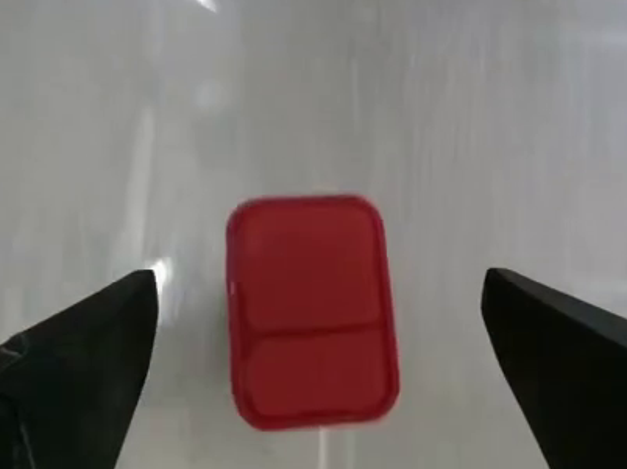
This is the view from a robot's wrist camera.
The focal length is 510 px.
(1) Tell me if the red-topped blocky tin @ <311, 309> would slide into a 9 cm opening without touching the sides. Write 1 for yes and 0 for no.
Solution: 1
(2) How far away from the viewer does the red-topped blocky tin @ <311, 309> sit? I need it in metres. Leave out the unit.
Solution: 0.142
